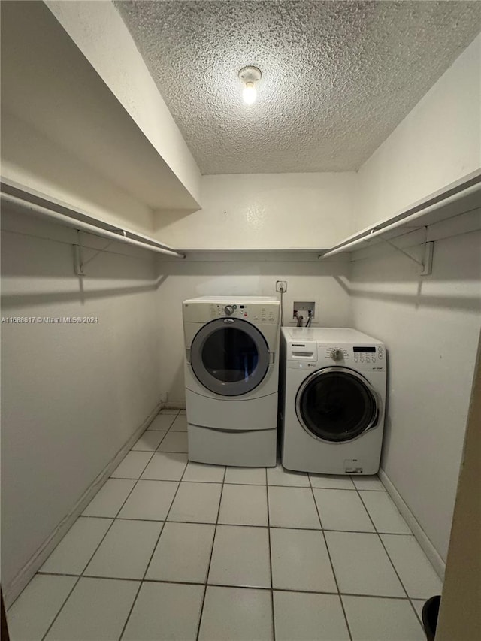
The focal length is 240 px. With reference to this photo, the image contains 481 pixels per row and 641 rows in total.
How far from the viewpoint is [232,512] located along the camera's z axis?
1359 millimetres

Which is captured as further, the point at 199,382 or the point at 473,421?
the point at 199,382

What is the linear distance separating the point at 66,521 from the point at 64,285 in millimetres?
1210

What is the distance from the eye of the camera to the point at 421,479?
3.99 feet

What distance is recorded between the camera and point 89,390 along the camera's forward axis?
141 centimetres

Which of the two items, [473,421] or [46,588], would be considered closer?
[473,421]

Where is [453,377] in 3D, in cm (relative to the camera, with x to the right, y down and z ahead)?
(93, 25, 104)

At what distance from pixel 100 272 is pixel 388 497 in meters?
2.28

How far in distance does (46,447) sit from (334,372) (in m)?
1.59

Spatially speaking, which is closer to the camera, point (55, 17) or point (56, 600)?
point (55, 17)

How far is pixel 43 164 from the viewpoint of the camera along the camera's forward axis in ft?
3.58

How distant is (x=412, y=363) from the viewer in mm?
1315

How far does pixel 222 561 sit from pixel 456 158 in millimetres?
2107

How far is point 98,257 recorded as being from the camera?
4.90ft

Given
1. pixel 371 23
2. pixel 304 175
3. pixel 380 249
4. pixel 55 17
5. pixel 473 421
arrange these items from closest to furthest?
pixel 473 421
pixel 55 17
pixel 371 23
pixel 380 249
pixel 304 175

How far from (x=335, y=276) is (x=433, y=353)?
1259 millimetres

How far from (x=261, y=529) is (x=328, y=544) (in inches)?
13.4

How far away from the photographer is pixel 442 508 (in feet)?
3.52

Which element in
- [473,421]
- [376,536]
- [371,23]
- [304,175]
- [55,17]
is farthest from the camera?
[304,175]

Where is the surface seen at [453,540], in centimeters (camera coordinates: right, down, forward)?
(52, 54, 58)

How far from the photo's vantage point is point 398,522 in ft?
4.28

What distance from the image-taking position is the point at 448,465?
3.46 ft

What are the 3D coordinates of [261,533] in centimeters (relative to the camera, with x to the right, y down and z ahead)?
(11, 111, 124)
